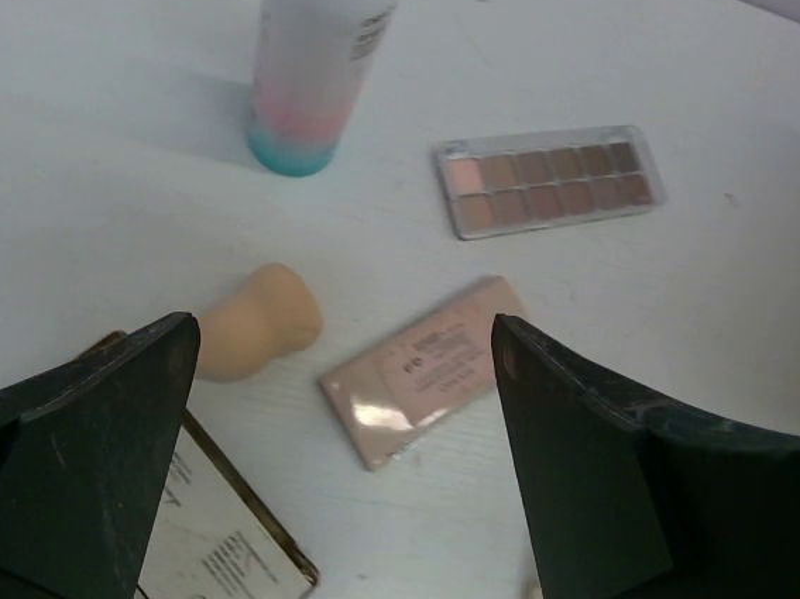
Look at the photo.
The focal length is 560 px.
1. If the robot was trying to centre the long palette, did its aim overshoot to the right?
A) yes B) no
B) no
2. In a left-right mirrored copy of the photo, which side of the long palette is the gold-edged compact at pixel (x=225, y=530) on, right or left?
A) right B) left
A) right
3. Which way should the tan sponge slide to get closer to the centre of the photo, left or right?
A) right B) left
A) right
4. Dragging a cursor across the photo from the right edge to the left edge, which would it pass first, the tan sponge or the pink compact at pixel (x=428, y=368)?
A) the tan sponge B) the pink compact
B) the pink compact
